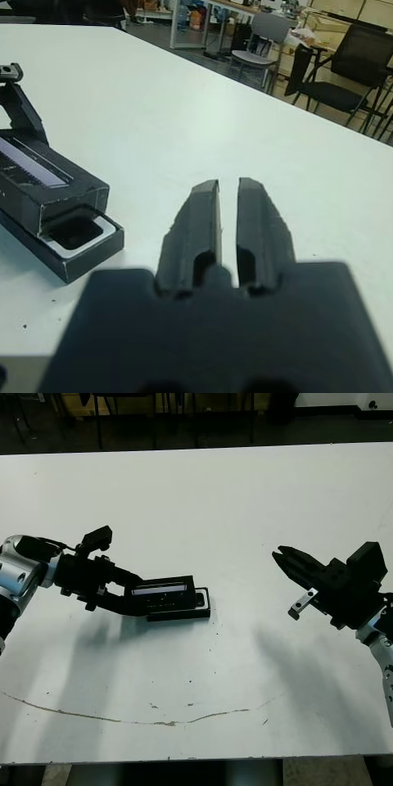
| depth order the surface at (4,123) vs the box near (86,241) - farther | surface at (4,123) |
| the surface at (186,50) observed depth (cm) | 366.7 |
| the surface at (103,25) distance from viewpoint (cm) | 213.8 |
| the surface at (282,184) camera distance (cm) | 36.2 |
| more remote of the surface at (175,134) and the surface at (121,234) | surface at (175,134) |
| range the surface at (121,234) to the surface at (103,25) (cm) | 233.4 |
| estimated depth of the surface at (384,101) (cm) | 210.4 |
